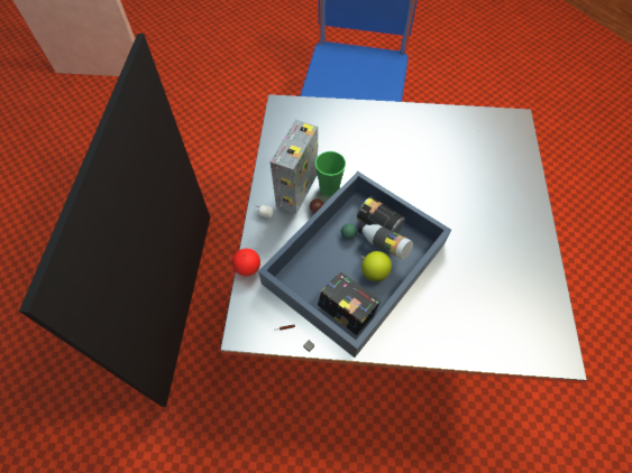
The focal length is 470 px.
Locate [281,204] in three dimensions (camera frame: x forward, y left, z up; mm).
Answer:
(1299, 96, 89)

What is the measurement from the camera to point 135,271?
145.7cm

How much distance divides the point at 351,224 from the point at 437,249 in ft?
0.746

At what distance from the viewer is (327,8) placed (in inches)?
81.19

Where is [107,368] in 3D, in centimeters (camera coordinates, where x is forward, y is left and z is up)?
(133.5, 59.2, -37.4)

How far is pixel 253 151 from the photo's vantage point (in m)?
2.481

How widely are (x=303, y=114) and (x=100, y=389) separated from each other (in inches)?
52.77

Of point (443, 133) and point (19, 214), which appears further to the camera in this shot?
point (19, 214)

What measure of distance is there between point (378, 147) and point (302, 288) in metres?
0.521

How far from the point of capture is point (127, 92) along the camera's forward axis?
4.319 feet

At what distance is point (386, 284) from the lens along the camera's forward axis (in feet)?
3.937

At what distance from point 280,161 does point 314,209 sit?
0.189m

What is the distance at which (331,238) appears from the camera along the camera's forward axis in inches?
49.93

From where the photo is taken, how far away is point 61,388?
1872 millimetres

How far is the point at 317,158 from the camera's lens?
4.151 ft

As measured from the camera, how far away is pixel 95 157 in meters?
1.174

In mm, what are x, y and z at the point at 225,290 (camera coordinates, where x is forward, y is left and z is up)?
(2082, 402, -240)

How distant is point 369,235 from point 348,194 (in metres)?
0.170

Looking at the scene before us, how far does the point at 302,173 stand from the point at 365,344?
460 mm
